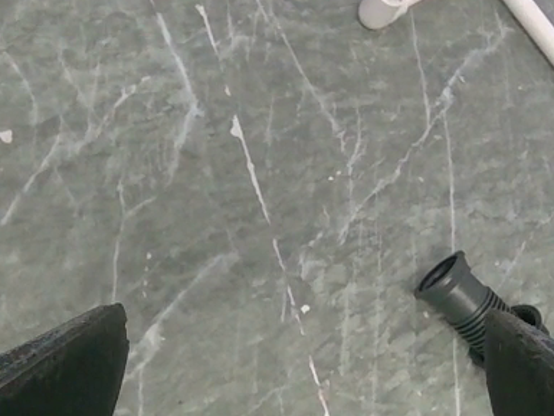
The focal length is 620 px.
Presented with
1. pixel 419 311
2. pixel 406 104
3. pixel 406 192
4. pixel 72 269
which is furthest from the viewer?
pixel 406 104

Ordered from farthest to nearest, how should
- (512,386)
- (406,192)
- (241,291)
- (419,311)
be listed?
(406,192)
(419,311)
(241,291)
(512,386)

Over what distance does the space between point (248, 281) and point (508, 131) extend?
337 millimetres

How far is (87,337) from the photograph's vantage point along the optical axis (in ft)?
0.417

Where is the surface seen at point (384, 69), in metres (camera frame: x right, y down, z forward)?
(0.108, -0.136, 0.618)

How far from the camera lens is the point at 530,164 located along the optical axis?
0.634 m

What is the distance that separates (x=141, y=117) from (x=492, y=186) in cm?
34.0

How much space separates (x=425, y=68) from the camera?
637 millimetres

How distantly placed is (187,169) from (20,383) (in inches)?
16.35

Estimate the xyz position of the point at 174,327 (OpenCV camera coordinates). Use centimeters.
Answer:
(-7.4, 8.8, 45.9)

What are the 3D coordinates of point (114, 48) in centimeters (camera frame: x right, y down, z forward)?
(-13.2, -13.0, 53.2)

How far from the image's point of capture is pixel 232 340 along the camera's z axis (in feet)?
1.534

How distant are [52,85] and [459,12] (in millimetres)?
434

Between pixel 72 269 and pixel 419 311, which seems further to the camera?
pixel 419 311

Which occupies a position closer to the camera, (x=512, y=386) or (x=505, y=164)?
(x=512, y=386)

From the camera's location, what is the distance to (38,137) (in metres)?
0.483

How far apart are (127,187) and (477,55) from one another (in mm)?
406

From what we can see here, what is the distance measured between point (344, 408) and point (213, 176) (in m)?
0.213

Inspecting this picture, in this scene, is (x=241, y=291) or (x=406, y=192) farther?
(x=406, y=192)

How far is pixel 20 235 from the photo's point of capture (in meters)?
0.451

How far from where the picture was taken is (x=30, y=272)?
1.455ft

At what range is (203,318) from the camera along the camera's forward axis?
1.534 feet

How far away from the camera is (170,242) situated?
0.483m
